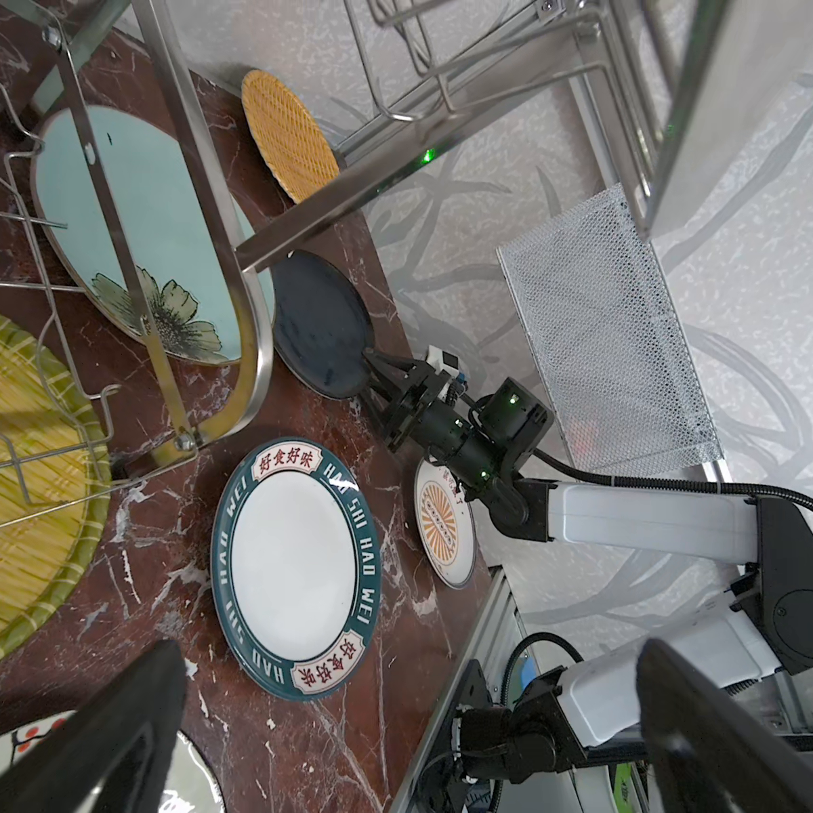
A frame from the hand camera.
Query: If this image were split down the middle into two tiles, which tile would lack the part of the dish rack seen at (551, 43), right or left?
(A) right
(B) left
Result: (B)
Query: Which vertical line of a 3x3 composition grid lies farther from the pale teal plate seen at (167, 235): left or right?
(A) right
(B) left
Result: (A)
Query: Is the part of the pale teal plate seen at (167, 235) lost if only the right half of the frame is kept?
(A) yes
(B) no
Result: (A)
